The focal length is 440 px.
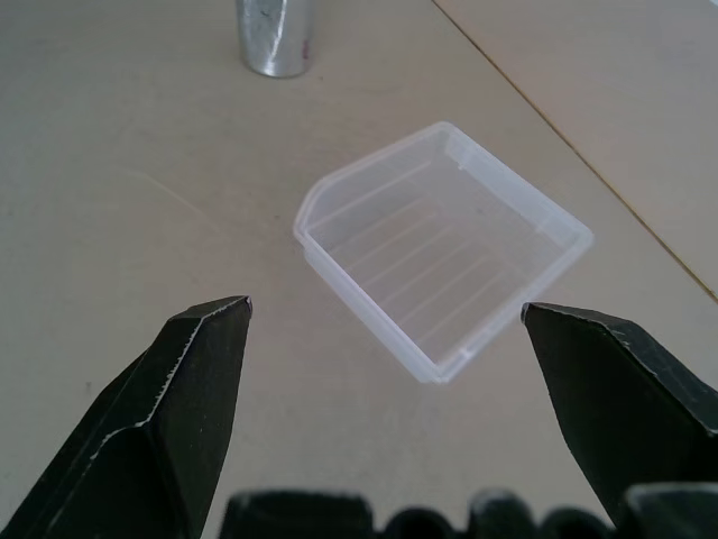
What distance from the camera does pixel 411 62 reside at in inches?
14.99

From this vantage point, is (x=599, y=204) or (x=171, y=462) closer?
(x=171, y=462)

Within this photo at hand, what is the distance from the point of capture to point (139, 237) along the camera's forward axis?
0.232m

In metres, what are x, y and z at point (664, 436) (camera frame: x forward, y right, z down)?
(0.063, 0.045, 0.024)

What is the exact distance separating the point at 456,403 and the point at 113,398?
0.560 feet

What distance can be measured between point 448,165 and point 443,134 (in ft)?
0.110

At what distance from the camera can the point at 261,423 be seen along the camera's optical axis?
0.615 ft

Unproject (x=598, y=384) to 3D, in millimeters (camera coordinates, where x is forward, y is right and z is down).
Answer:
(77, 43, 20)

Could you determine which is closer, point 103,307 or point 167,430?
point 167,430

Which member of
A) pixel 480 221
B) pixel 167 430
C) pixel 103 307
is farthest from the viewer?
pixel 480 221

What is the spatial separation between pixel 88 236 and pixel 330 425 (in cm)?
15.5

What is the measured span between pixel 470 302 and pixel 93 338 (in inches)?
7.39

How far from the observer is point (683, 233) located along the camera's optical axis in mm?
318

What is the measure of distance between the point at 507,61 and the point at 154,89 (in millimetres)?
312

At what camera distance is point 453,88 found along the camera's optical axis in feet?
1.216

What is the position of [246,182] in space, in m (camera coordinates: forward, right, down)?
(0.266, -0.064, -0.052)

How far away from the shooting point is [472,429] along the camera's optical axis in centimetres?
20.0

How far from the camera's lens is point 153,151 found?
0.267 meters

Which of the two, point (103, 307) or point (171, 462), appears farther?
point (103, 307)

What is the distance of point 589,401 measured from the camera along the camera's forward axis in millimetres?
80

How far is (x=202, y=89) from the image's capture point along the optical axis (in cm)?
30.9

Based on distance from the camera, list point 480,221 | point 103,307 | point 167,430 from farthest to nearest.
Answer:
1. point 480,221
2. point 103,307
3. point 167,430

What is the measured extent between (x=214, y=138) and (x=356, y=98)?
114 mm
